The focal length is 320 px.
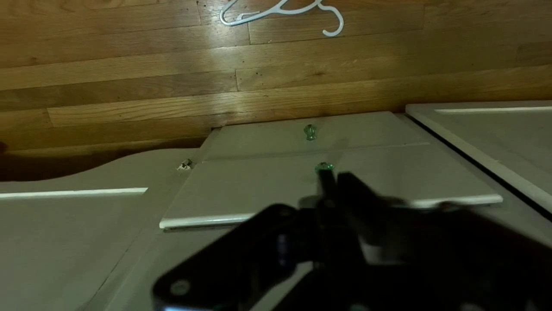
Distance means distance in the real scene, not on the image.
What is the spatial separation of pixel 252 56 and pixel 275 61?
61mm

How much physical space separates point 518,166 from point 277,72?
56.4cm

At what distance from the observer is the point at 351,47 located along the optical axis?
2.650 feet

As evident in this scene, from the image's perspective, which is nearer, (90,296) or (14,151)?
(90,296)

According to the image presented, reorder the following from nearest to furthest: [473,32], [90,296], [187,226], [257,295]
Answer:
1. [257,295]
2. [90,296]
3. [187,226]
4. [473,32]

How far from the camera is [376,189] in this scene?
0.449 meters

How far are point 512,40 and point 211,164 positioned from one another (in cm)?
79.9

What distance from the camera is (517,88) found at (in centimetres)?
83.6

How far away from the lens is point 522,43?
79.6 cm

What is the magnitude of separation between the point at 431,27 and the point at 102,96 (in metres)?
0.882

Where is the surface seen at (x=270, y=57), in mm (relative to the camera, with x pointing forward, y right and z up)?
(821, -20, 258)

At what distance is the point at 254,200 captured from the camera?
45.9cm

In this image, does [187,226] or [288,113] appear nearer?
[187,226]

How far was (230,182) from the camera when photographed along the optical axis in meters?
0.523

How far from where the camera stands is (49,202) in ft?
1.820

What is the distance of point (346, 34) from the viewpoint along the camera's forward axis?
2.614 feet

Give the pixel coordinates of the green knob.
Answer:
(323, 165)

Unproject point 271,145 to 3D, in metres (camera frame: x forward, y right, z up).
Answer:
(0.677, -0.015, 0.025)
